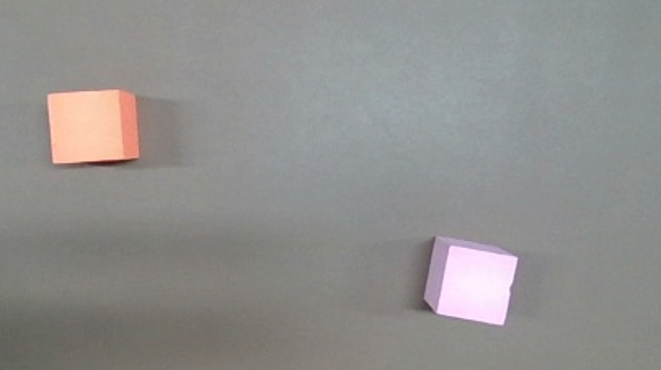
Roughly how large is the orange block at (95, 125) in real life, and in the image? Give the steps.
Actual size ~ 7.1 cm
Edges: (50, 128), (135, 123)
Apparent size = sqrt((135 - 50)**2 + (128 - 123)**2) = 85 px
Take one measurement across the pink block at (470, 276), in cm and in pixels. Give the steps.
Actual size ~ 6.6 cm
Edges: (463, 318), (477, 243)
Apparent size = sqrt((477 - 463)**2 + (318 - 243)**2) = 76 px
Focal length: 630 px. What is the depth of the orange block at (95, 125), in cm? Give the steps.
Distance = focal length * actual size / apparent size = 630 * 7.1 / 85 = 52.6 cm
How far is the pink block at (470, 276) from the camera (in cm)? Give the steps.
Distance = focal length * actual size / apparent size = 630 * 6.6 / 76 = 54.7 cm
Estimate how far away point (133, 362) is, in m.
0.620
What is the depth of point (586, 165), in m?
0.584
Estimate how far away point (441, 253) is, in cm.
56.9
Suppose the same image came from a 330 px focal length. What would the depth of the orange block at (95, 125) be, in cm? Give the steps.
Distance = focal length * actual size / apparent size = 330 * 7.1 / 85 = 27.6 cm
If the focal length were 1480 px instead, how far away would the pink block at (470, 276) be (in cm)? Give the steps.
Distance = focal length * actual size / apparent size = 1480 * 6.6 / 76 = 128.5 cm
